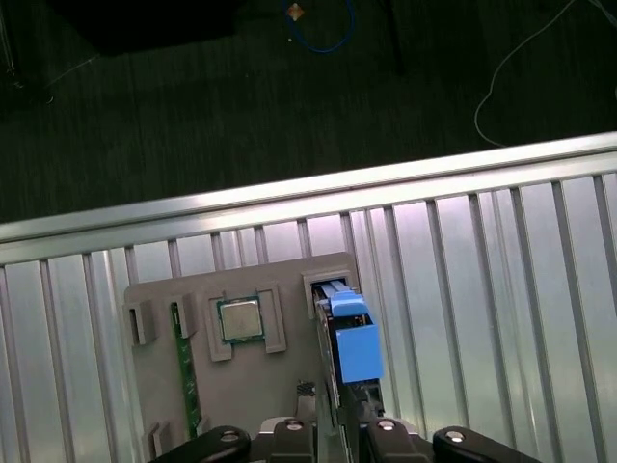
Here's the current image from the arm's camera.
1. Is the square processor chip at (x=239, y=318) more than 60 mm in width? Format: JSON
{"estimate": false}
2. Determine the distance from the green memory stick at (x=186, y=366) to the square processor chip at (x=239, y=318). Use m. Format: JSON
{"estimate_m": 0.058}
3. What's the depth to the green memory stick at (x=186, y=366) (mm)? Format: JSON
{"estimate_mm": 315}
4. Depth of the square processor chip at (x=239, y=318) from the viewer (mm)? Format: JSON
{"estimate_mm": 322}
